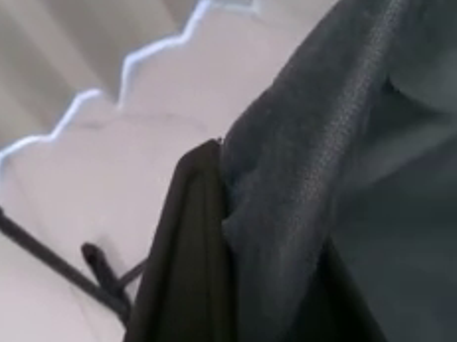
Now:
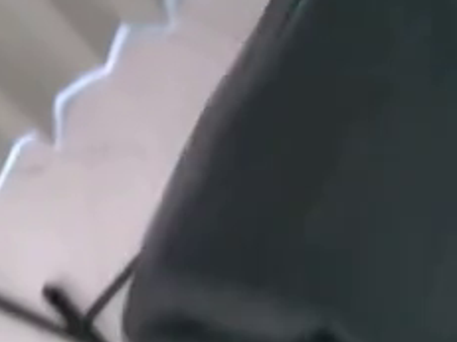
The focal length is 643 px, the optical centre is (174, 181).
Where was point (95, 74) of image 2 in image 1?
[170, 41]
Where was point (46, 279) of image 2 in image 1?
[86, 239]
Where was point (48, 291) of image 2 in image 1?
[86, 250]
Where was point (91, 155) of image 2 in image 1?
[151, 123]
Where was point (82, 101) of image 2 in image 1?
[152, 66]
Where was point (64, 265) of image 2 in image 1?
[105, 227]
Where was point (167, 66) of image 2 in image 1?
[242, 49]
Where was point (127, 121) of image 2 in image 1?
[193, 97]
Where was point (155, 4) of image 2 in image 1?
out of view
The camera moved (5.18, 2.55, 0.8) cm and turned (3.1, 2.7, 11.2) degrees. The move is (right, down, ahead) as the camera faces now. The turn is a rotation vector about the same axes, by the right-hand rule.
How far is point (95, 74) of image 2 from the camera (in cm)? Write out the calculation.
Same point in image 1: (170, 41)
Lens distortion: small
Without the rotation = (170, 41) rotated by (-3.1, -2.7, -11.2) degrees = (116, 83)
Parallax in x = 116 - 95 = 21 px
Pixels from centre = 116 - 174 = -58 px
Depth = (focal length * move right - pixels from centre * move ahead) / parallax = (643 * 5.18 - (-58) * 0.8) / 21 = (3330.74 - (-46.4)) / 21 = 3377.14 / 21 = 160.8 cm
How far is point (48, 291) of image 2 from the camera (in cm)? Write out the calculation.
Same point in image 1: (86, 250)
Lens distortion: small
Without the rotation = (86, 250) rotated by (-3.1, -2.7, -11.2) degrees = (73, 305)
Parallax in x = 73 - 48 = 25 px
Pixels from centre = 73 - 174 = -101 px
Depth = (focal length * move right - pixels from centre * move ahead) / parallax = (643 * 5.18 - (-101) * 0.8) / 25 = (3330.74 - (-80.8)) / 25 = 3411.54 / 25 = 136.5 cm
